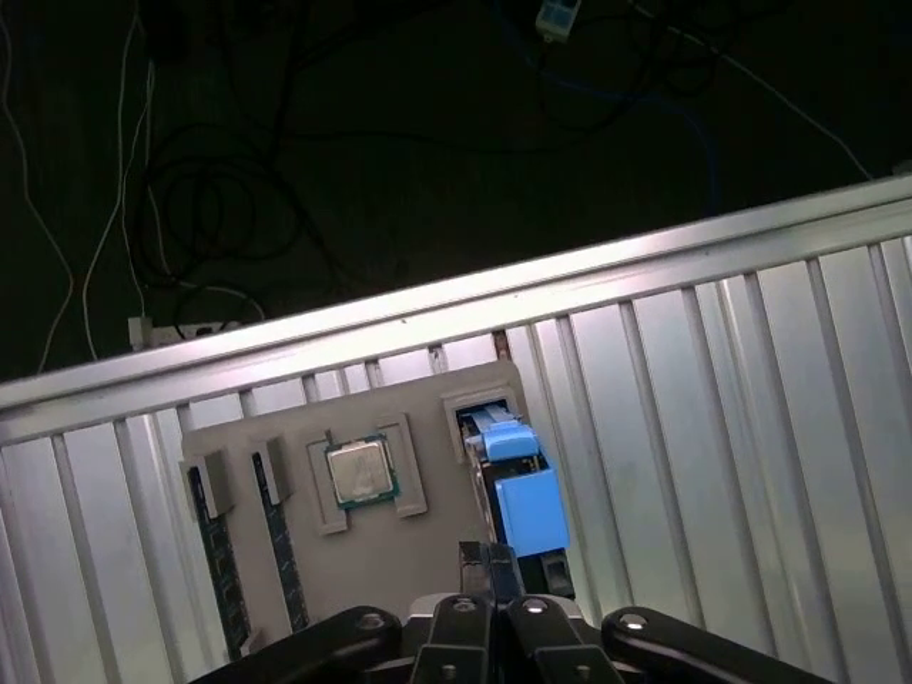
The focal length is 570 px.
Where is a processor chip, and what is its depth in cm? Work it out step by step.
Location: (359, 463)
Edge pixels: (355, 442), (368, 502)
Apparent size = √((368 − 355)² + (502 − 442)²) = 61 px
True size ≈ 3.6 cm
Depth = focal length × true size ÷ apparent size = 570 × 3.6 ÷ 61 = 33.6 cm
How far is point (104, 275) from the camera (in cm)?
120.1
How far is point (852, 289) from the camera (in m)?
0.35
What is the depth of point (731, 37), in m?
1.20
